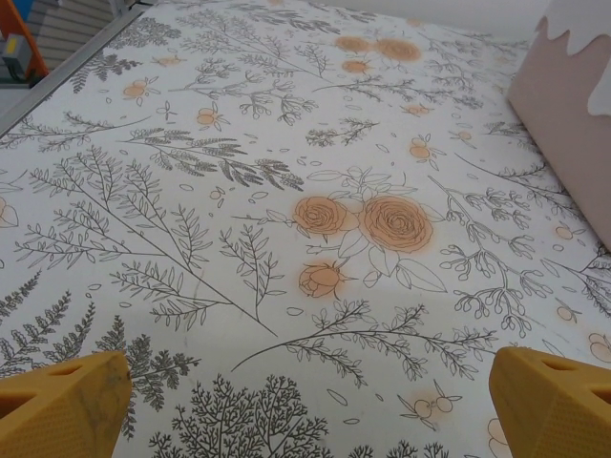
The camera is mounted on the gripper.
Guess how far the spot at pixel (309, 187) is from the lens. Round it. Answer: 21 centimetres
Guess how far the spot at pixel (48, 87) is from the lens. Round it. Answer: 25 centimetres
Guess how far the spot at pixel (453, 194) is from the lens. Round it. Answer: 22 centimetres
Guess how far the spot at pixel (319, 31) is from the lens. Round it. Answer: 34 centimetres
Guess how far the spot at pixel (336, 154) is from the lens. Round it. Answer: 23 centimetres
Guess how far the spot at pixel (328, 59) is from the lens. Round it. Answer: 31 centimetres
